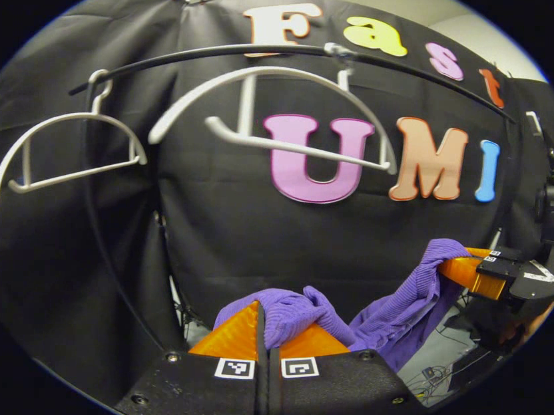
Q1. Find the distance between the point at (380, 255) and the black cloth wall at (242, 241). [inches] Answer in a sentence. (Use "unknown" if it's out of view.)
A1. The straight-line distance between the point at (380, 255) and the black cloth wall at (242, 241) is 17.9 inches.

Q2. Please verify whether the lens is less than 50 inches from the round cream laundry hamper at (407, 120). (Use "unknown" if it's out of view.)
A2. unknown

Q3. camera to the black curved rail at (215, 52) distance pls
[inches] Answer in a sentence. (Use "unknown" if it's out of view.)
A3. The distance between the lens and the black curved rail at (215, 52) is 7.3 inches.

